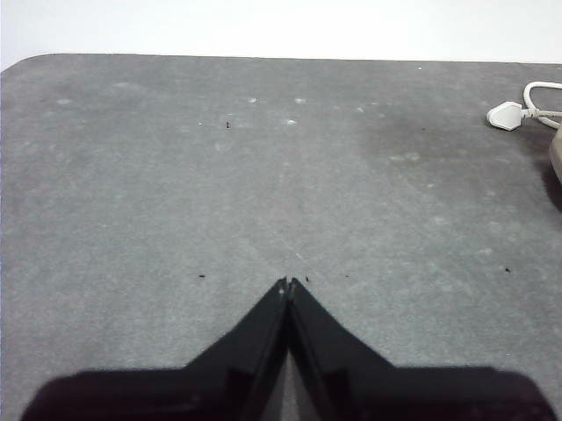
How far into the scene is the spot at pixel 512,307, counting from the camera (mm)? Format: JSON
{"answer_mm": 261}

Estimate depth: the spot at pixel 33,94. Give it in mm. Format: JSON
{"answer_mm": 507}

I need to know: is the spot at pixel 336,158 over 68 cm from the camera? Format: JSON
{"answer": false}

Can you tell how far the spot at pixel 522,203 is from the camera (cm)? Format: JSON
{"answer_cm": 35.8}

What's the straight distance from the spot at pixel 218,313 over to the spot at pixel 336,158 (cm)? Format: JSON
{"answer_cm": 22.0}

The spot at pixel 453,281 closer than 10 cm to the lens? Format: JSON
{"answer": false}

